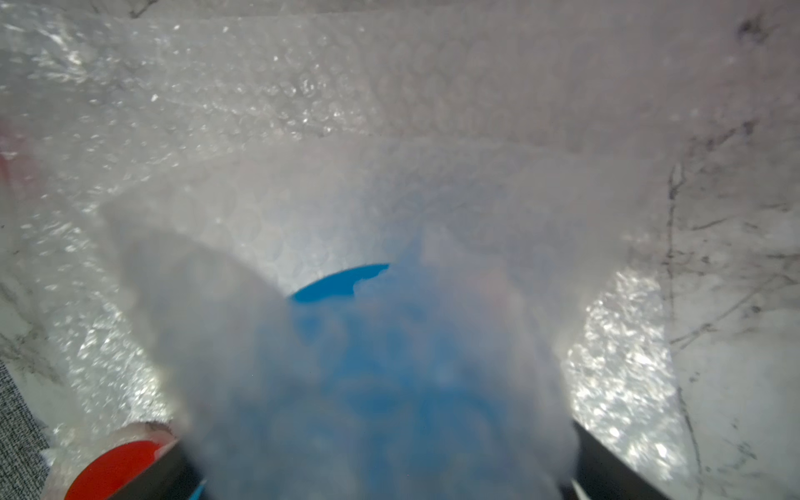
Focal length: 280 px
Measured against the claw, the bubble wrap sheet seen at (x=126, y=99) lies left.
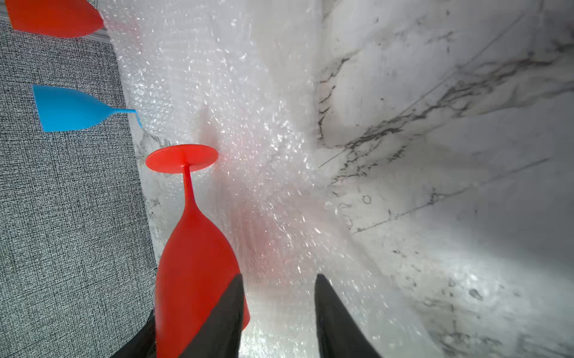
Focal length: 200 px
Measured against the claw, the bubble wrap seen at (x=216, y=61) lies left.
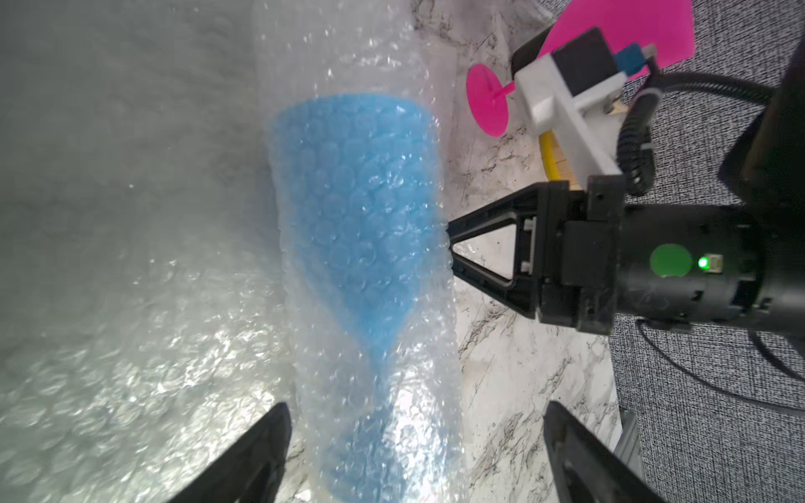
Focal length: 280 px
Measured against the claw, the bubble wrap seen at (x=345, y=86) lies left.
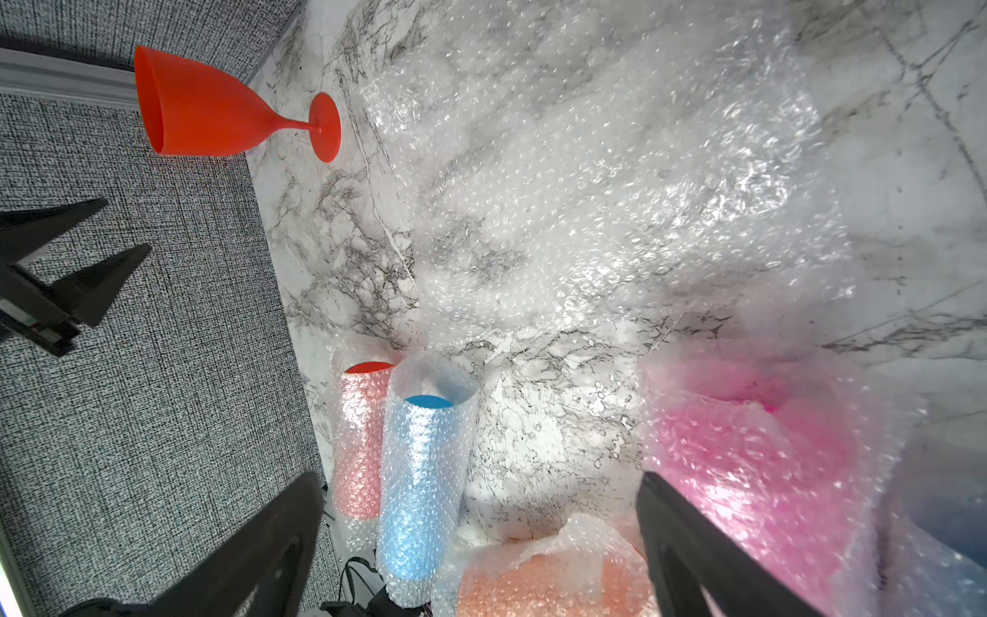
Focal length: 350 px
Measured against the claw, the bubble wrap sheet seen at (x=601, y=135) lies right.
